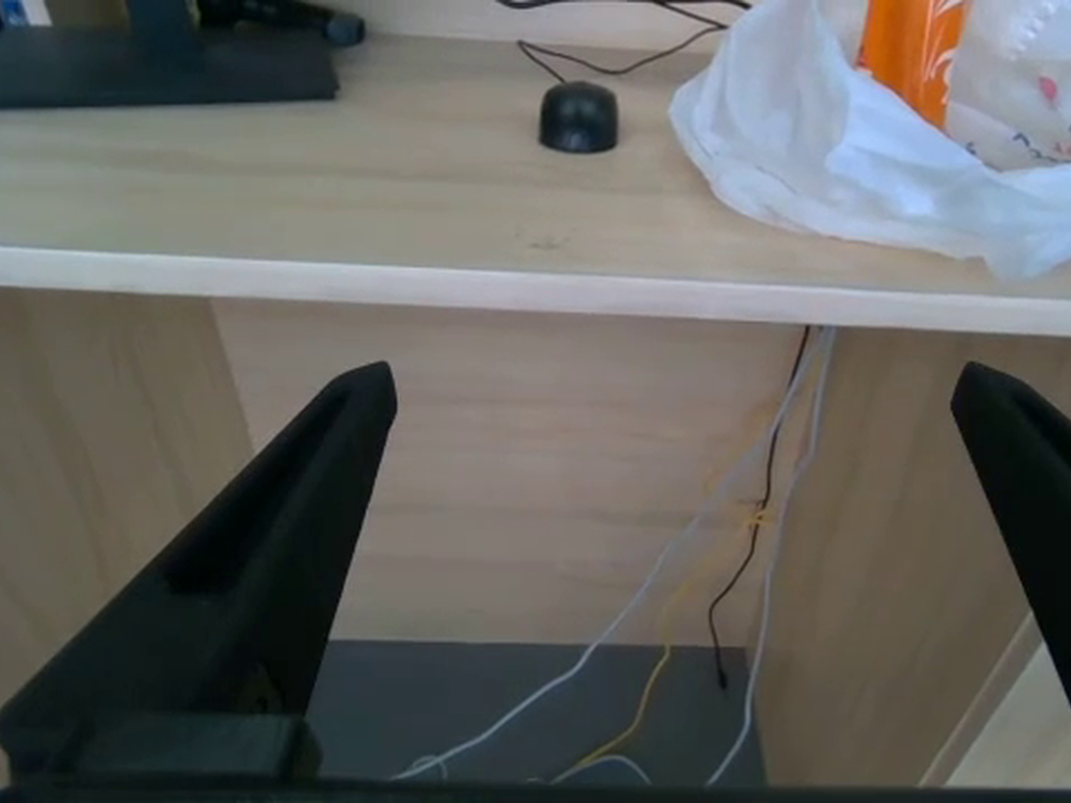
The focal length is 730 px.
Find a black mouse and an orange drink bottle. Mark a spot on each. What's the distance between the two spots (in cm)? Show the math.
Black mouse: pixel (574, 121), depth: about 45.6 cm
Orange drink bottle: pixel (918, 54), depth: about 42.3 cm
Gap in the image plane: about 20.5 cm
Depth gap = 45.6 - 42.3 = 3.3 cm
Distance = sqrt(gap in the image plane^2 + depth gap^2) = sqrt(20.5^2 + 3.3^2) = 20.8 cm
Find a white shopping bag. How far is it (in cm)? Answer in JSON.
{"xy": [1025, 190], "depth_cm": 29.0}
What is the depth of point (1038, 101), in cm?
51.2
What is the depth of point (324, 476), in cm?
9.9
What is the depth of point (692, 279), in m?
0.320
